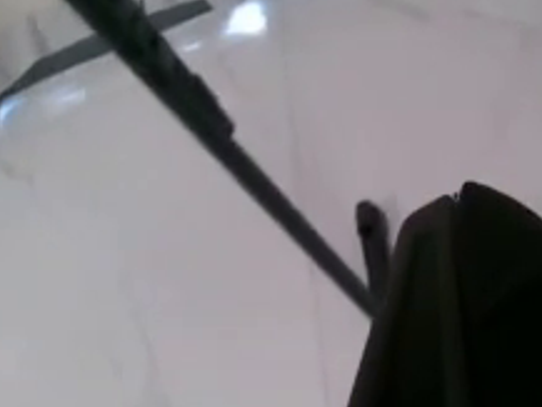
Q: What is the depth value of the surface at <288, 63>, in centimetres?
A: 138.7 centimetres
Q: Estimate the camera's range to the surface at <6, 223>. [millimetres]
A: 1482 millimetres
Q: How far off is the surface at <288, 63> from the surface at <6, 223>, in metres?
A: 0.562 metres
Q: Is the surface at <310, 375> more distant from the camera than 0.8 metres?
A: yes
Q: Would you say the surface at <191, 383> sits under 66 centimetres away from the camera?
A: no
